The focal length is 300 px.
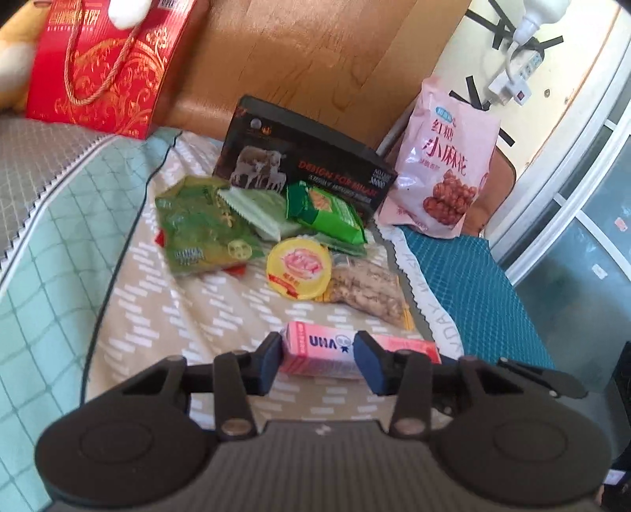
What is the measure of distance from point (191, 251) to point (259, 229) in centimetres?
5.9

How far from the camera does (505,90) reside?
0.398 meters

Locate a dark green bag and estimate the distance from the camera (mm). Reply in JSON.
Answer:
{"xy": [201, 232], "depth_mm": 192}

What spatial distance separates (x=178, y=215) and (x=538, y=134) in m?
0.775

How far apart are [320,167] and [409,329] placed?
0.191m

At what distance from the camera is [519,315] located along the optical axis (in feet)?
1.431

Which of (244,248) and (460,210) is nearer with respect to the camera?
(244,248)

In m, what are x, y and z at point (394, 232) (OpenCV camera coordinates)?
(0.097, -0.052, 0.392)

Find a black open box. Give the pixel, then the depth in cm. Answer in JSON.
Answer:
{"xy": [308, 166], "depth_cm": 30.2}

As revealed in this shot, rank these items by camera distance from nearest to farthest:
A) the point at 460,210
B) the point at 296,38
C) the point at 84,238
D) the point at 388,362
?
the point at 388,362 < the point at 84,238 < the point at 296,38 < the point at 460,210

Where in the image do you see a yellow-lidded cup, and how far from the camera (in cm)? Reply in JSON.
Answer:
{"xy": [299, 268], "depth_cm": 20.6}

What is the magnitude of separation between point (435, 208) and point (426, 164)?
0.240 ft

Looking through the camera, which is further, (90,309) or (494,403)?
(90,309)

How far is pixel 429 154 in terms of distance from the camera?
37.6 centimetres

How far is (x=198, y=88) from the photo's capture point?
349 millimetres

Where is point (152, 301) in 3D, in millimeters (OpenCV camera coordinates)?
(-104, 18, 156)

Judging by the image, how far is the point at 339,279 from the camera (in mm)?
234

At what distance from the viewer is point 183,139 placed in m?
0.321

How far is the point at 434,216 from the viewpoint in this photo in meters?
0.428

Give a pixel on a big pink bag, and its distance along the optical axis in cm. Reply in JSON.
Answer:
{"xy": [446, 166], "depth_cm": 38.8}

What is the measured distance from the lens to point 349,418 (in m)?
0.166

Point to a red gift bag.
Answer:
[107,67]

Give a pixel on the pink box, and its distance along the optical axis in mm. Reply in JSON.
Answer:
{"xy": [316, 349], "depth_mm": 144}
